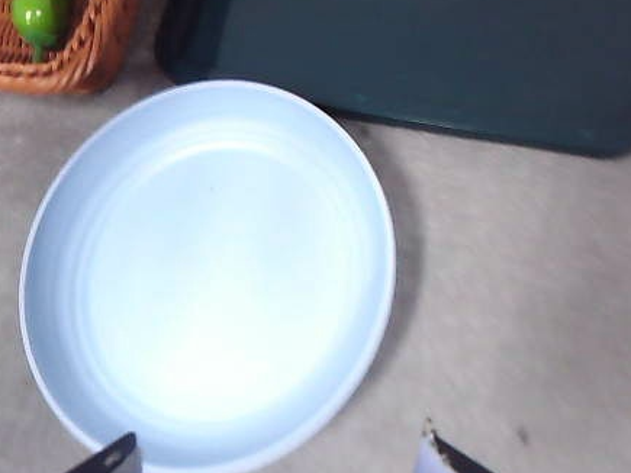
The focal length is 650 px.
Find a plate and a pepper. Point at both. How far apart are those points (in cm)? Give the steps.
Plate: pixel (208, 269), depth ≈ 34.7 cm
Pepper: pixel (41, 0), depth ≈ 36.5 cm
Difference in the image plane ≈ 17.8 cm
Depth difference = 36.5 − 34.7 = 1.8 cm
Distance = √(difference in the image plane² + depth difference²) = √(17.8² + 1.8²) = 17.9 cm
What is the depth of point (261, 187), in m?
0.345
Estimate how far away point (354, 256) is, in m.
0.317
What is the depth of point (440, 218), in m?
0.316
